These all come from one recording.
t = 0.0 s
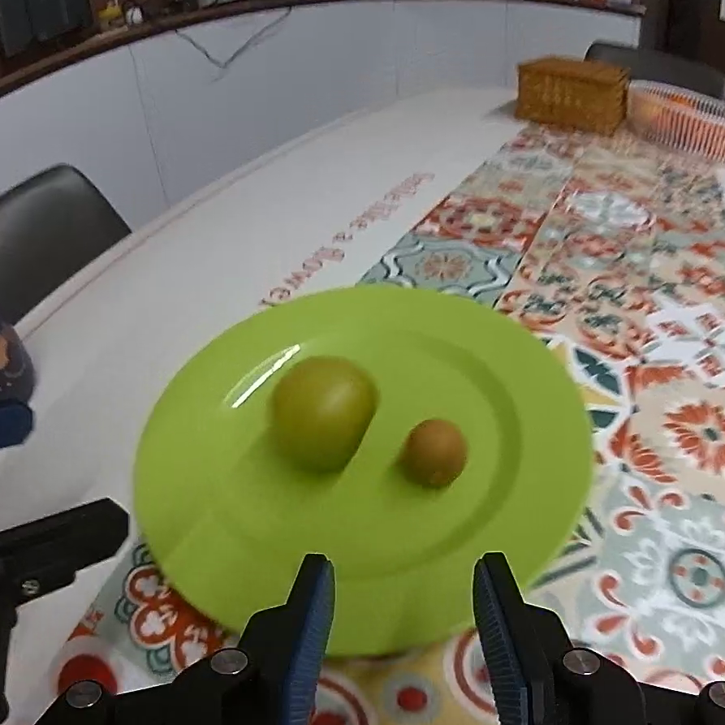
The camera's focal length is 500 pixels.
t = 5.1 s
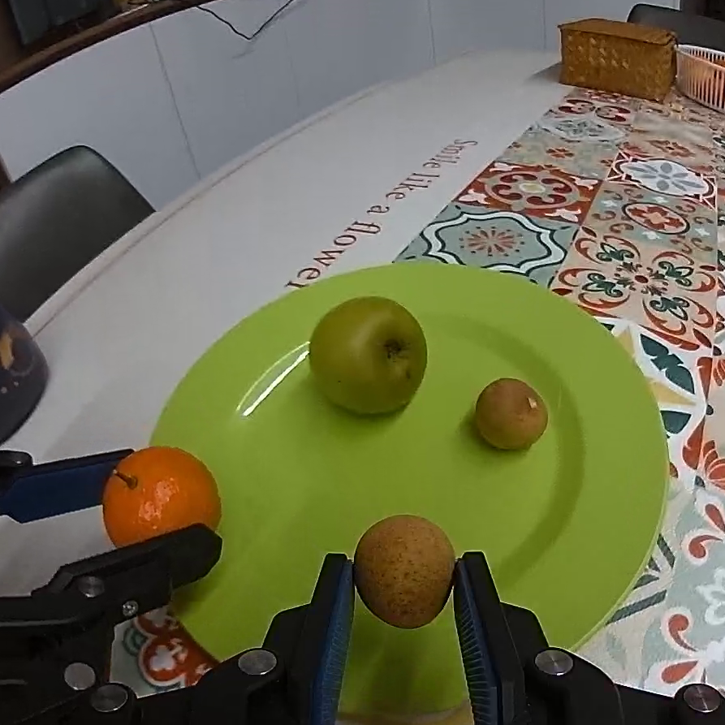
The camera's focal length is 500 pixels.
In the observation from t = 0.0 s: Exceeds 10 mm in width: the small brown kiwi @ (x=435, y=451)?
Yes
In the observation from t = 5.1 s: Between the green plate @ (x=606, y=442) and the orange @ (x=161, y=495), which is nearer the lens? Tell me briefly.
The closer one is the orange.
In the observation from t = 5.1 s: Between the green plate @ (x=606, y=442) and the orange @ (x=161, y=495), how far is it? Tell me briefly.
That's roughly 162 mm.
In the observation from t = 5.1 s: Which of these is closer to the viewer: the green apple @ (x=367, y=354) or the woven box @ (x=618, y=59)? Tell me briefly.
The green apple is in front.
